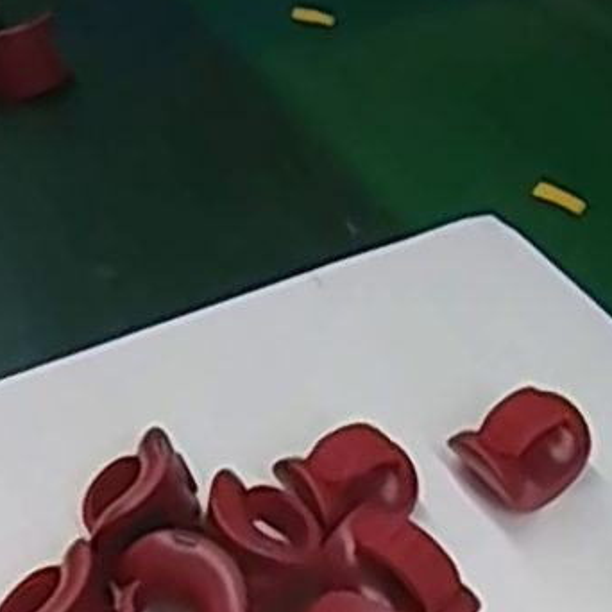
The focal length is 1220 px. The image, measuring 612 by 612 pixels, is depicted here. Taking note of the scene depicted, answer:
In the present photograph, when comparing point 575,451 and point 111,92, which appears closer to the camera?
point 575,451

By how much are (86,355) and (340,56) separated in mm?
376

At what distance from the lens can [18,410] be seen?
1.344ft

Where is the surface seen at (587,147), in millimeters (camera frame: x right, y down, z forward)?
(289, -163, 1258)

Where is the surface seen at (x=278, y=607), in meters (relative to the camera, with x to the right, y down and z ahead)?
(-0.008, 0.079, 0.337)

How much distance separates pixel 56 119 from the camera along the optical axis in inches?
19.93

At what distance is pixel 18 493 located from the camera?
1.407ft

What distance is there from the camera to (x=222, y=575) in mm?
318

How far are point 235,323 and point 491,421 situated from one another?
0.109 m

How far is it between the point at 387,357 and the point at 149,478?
0.154 m

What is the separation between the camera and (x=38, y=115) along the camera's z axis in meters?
0.509

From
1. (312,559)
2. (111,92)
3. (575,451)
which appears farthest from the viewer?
(111,92)

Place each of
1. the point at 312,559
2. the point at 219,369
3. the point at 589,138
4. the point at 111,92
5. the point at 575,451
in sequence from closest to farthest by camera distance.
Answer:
the point at 312,559
the point at 575,451
the point at 219,369
the point at 111,92
the point at 589,138

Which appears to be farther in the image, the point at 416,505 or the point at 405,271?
the point at 405,271

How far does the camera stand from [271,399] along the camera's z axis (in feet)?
1.525

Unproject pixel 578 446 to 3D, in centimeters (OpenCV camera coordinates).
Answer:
(8.4, 4.3, 38.7)

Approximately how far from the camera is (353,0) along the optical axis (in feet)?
2.335

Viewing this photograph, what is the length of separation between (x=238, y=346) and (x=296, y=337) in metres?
0.023

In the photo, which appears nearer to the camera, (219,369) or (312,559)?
(312,559)

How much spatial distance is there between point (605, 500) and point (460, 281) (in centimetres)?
11.4

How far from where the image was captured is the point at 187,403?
448 millimetres

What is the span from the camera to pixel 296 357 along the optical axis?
460mm

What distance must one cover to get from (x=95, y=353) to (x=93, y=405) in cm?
2.2
